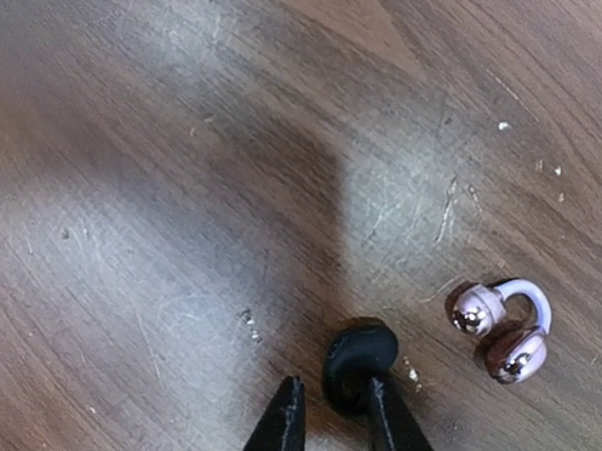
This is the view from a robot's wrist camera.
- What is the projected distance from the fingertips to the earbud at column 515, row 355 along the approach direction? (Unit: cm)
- 0.6 centimetres
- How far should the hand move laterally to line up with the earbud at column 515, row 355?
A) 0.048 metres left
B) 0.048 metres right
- B
